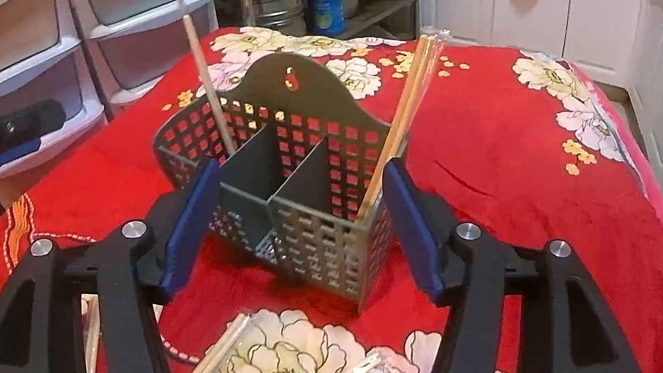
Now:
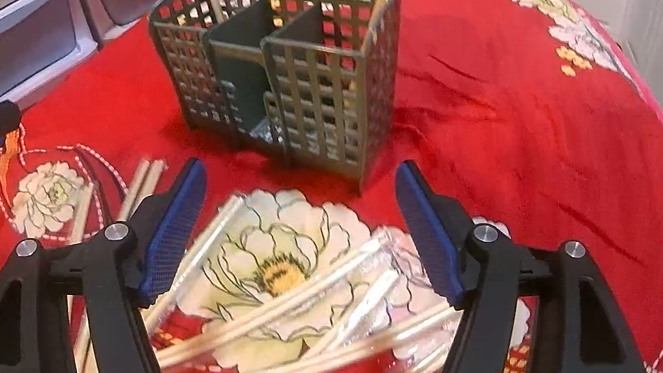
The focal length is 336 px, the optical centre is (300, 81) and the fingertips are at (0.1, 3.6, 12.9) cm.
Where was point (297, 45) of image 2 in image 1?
[302, 210]
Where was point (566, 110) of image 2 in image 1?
[564, 222]
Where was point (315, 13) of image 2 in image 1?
[321, 152]
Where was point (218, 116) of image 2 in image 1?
[225, 233]
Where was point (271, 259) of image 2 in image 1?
out of view
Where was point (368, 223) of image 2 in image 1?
[363, 343]
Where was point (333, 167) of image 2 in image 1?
[334, 290]
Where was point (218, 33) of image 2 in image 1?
[226, 170]
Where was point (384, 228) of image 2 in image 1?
[378, 348]
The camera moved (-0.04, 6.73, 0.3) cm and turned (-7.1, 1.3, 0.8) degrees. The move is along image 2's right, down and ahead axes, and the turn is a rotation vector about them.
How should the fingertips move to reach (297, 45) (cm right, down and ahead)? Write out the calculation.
Match in image 1: (302, 210)
Lens distortion: small
With the camera's turn undone = (302, 210) rotated by (7.1, -1.3, -0.8) degrees = (296, 164)
Parallax in y = 164 - 45 = 119 px
Pixels from centre = 164 - 81 = 83 px
Depth = (focal length * move down - pixels from centre * move ahead) / parallax = (336 * 6.73 - 83 * 0.3) / 119 = (2261.28 - 24.9) / 119 = 2236.38 / 119 = 18.8 cm
Right of the camera = (x - centre x) * depth / focal length = (297 - 300) * 18.8 / 336 = -0.2 cm
Down from the camera = (y - centre y) * depth / focal length = (45 - 81) * 18.8 / 336 = -2.0 cm
Offset = (right, down, depth) - fingertips = (-0.2, -2.0, 18.8) - (0.1, 3.6, 12.9) = (-0.3, -5.6, 5.9) cm
Would the fingertips close on that exact spot? no
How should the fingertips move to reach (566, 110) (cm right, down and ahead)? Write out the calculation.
Match in image 1: (564, 222)
Lens distortion: too large to triangulate
Depth: about 22.7 cm
Right of the camera: about 23.5 cm
Down from the camera: about 2.6 cm
Offset = (right, down, depth) - fingertips = (23.5, 2.6, 22.7) - (0.1, 3.6, 12.9) = (23.4, -1.0, 9.8) cm
Would the fingertips close on that exact spot? no
